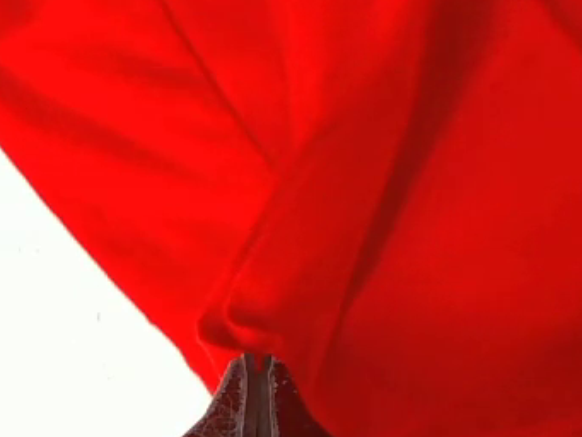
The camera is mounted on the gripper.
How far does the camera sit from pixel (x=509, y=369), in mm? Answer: Around 161 mm.
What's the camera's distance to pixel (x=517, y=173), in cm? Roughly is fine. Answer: Around 16 cm.
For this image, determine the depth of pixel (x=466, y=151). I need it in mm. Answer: Around 164 mm.
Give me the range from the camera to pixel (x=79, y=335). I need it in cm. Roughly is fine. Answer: Around 22 cm.
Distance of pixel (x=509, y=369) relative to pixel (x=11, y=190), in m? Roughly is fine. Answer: Around 0.17 m.
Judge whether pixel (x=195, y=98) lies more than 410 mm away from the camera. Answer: No.
